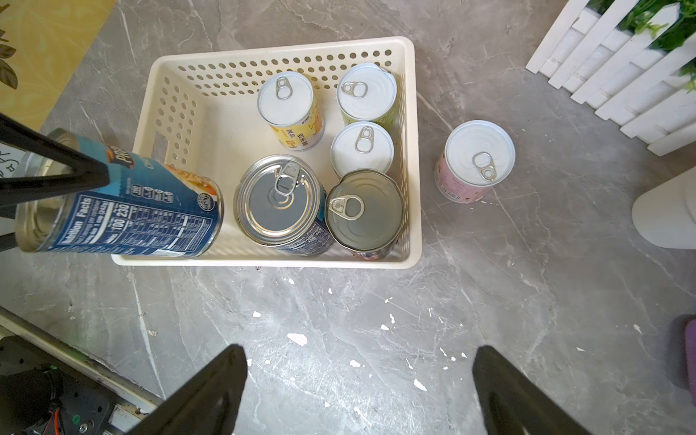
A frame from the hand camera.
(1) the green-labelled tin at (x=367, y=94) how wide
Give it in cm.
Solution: 7.4 cm.
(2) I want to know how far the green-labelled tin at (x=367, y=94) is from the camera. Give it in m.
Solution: 0.306 m.
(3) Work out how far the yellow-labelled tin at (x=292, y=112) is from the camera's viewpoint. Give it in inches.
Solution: 12.3 in.
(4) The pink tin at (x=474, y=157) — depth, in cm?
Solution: 27.4 cm.
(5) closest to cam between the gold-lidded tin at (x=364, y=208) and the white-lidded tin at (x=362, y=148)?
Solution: The gold-lidded tin.
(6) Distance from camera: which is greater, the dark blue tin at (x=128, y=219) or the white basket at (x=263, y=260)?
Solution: The white basket.
